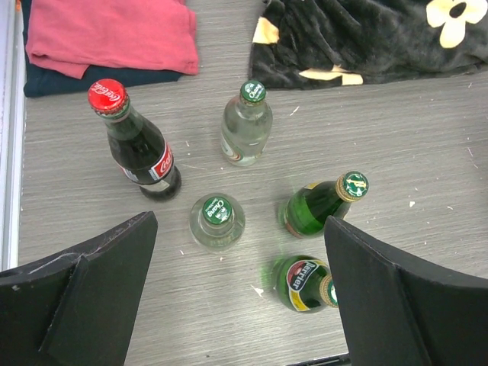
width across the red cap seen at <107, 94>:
2.7 cm
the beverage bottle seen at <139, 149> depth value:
27.6 cm
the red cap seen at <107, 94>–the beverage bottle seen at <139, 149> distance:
6.9 cm
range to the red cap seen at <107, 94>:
21.5 cm
